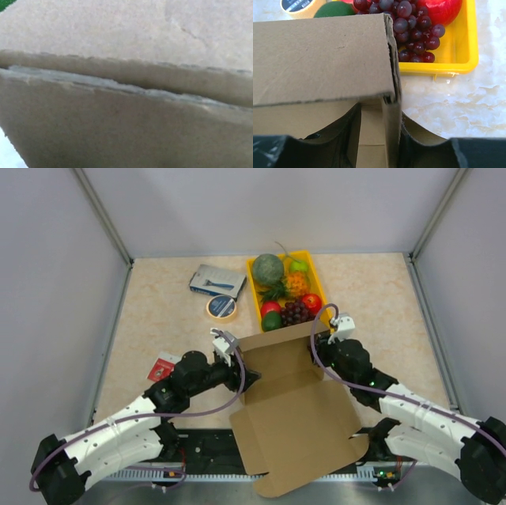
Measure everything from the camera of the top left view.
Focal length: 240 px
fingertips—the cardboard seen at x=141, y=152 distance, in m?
0.093 meters away.
